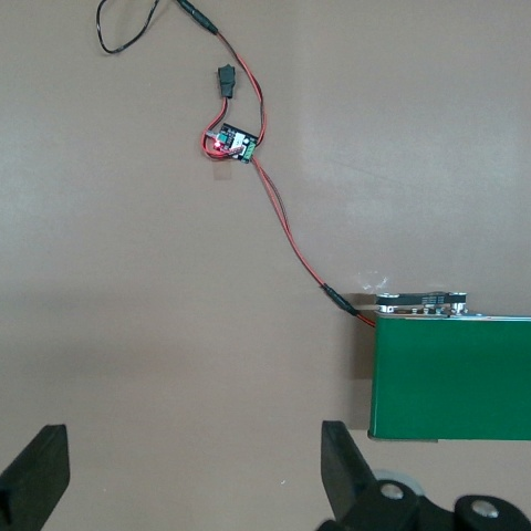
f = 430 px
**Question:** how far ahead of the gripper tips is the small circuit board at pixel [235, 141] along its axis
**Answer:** Roughly 39.3 centimeters.

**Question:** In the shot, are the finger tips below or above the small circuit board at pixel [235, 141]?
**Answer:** Below.

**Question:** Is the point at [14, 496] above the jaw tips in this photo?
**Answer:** No.

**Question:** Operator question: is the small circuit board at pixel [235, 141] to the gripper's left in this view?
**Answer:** No

